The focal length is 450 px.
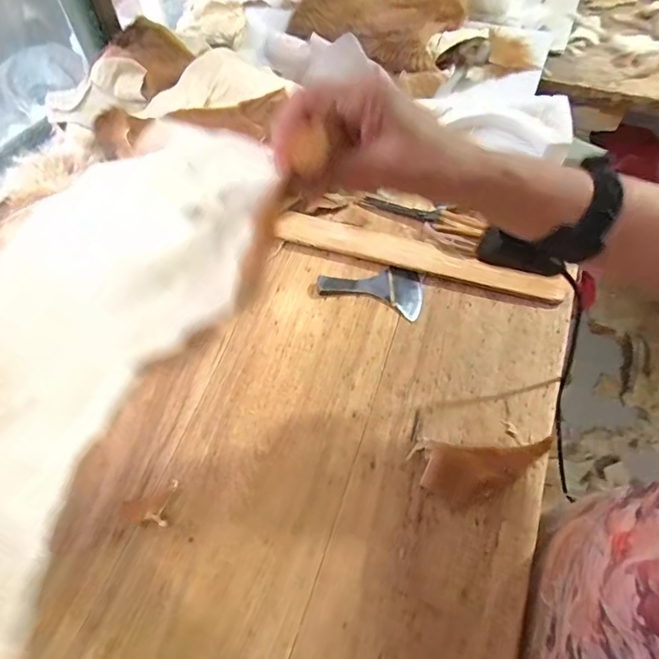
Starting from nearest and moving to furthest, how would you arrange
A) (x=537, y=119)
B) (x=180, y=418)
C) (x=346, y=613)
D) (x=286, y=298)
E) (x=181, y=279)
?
(x=181, y=279) < (x=346, y=613) < (x=180, y=418) < (x=286, y=298) < (x=537, y=119)

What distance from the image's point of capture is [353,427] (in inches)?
18.34

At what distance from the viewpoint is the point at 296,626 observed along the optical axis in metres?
0.366

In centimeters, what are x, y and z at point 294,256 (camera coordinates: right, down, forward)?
(-4.7, -9.8, 60.4)

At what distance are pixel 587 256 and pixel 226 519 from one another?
0.370m

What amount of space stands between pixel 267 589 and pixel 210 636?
0.055 meters

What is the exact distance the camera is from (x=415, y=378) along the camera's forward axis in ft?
1.623

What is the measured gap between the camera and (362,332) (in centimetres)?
53.7

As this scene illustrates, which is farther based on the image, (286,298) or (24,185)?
(24,185)

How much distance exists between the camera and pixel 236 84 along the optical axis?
0.676m

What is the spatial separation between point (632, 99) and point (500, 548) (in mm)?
750

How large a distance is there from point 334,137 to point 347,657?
0.383 meters

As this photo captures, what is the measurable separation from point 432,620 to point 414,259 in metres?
0.394

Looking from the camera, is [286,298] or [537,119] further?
[537,119]

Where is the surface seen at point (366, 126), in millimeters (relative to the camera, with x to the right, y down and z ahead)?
(22, -119, 263)

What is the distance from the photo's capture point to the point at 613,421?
4.474 ft

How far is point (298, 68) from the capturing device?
2.339ft

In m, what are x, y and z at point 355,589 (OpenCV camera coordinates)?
(0.022, 0.220, 0.382)

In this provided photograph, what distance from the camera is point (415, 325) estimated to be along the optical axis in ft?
1.790

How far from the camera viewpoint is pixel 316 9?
0.789 m

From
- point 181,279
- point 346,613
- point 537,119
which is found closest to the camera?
point 181,279

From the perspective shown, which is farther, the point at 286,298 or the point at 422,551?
the point at 286,298

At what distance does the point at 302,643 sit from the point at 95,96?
78.1cm
